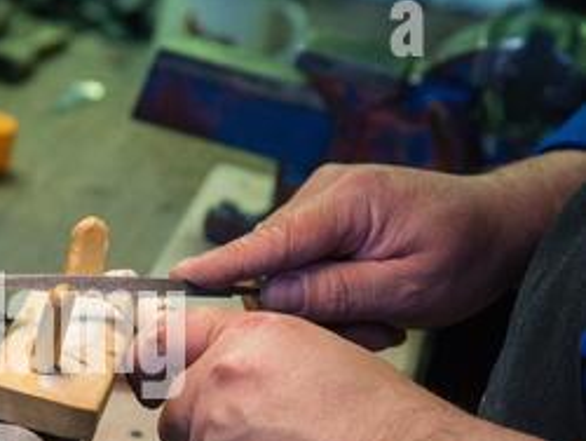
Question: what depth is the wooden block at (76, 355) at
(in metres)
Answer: around 1.022 metres

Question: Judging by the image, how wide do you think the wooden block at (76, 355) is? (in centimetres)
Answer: around 5.4 centimetres

